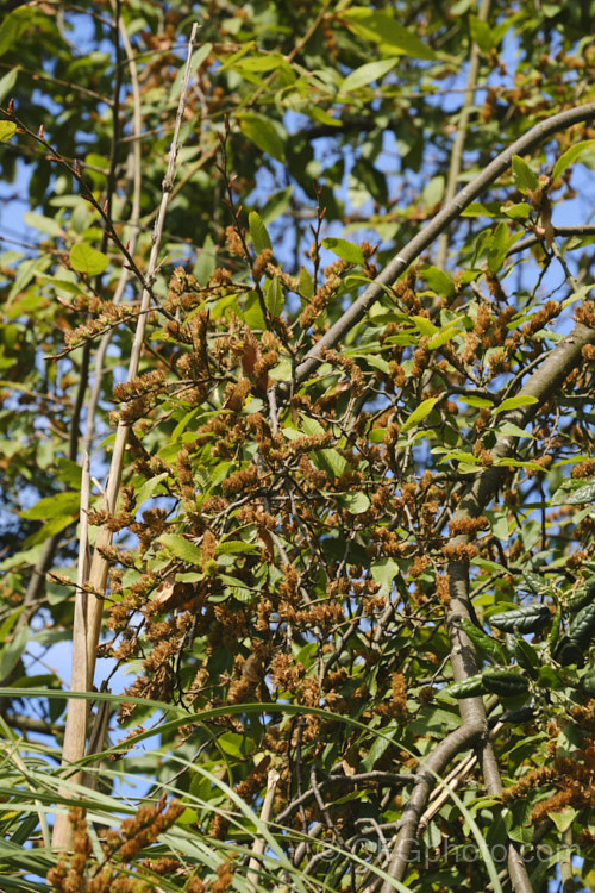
The depth at the shaded leaf @ (367, 74) is 2.01 meters.
The physical length of the shaded leaf @ (367, 74) comes to roughly 0.10 meters.
The camera sees the green leaf @ (386, 32) at a depth of 1.89 meters.
